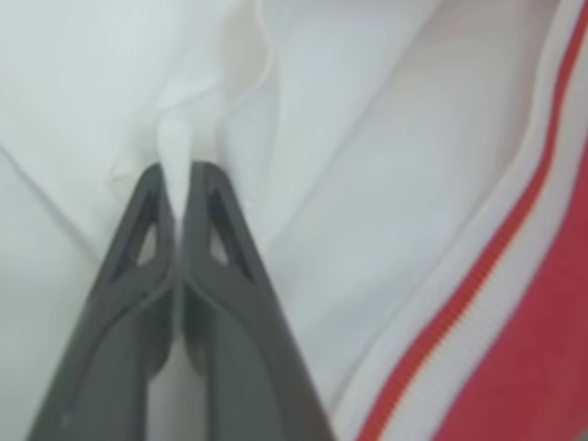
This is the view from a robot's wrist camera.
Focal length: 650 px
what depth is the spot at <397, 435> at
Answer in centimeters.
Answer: I'd say 9.8 cm.
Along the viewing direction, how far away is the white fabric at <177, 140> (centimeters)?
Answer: Depth: 9.9 cm.
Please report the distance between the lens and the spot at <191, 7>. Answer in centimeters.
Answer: Maybe 11.3 cm.
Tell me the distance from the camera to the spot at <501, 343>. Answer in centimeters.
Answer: It's 10.5 cm away.
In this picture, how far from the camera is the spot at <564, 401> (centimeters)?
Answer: Approximately 10.6 cm.
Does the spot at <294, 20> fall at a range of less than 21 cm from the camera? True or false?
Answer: True
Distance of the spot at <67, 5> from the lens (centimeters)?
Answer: I'd say 10.8 cm.
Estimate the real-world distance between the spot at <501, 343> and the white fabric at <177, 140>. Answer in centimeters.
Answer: It comes to 5.6 cm.
